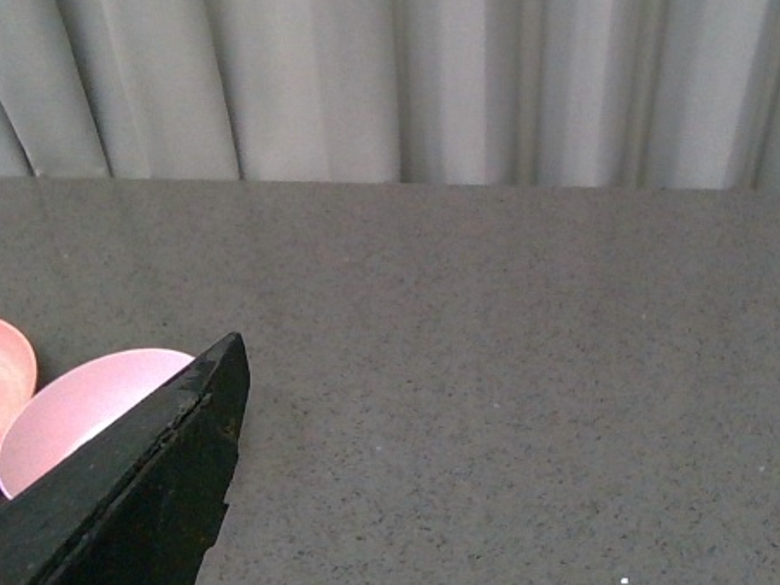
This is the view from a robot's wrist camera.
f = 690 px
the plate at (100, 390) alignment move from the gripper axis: 9.5 inches to the left / 10.3 inches down
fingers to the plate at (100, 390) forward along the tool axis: 9.6 inches
